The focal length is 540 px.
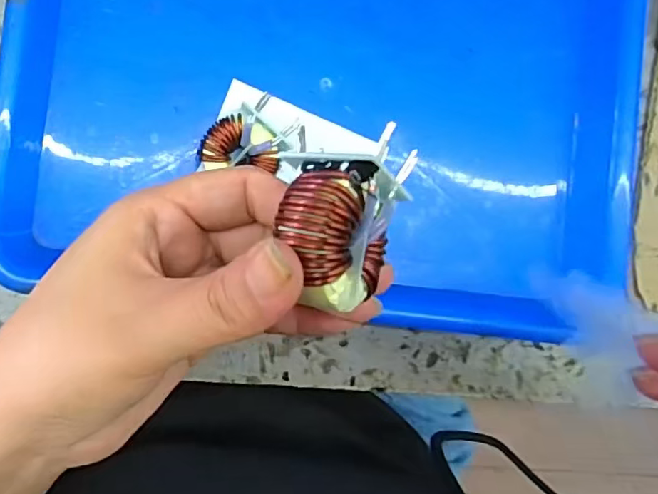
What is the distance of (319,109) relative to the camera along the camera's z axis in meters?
0.30

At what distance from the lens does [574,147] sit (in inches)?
12.91

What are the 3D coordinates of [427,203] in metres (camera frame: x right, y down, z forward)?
(0.052, -0.026, 0.319)

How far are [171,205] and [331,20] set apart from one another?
174mm

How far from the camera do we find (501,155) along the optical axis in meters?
0.33

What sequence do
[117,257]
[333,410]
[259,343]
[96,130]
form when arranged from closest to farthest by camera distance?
[117,257] < [96,130] < [259,343] < [333,410]

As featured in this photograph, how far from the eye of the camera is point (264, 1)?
28.5 cm

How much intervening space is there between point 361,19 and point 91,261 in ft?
0.70

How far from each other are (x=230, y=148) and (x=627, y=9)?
235mm

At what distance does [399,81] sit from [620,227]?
141 mm

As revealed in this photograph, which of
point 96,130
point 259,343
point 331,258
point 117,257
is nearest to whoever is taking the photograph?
point 331,258

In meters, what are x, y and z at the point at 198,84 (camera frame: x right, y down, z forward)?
(-0.071, -0.088, 0.278)

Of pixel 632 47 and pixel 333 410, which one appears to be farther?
pixel 333 410

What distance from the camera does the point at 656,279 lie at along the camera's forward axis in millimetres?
356

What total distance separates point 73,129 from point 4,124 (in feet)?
0.12

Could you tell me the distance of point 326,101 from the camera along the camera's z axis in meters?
0.30

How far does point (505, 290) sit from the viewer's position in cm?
30.3

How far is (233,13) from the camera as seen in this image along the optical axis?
0.924ft

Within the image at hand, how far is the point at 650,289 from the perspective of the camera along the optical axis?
1.168 ft

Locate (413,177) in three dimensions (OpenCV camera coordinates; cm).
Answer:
(4.5, -4.1, 31.8)

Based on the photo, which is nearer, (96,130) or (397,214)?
(96,130)

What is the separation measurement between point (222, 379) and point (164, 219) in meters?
0.14

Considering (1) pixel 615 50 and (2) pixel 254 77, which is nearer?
(2) pixel 254 77
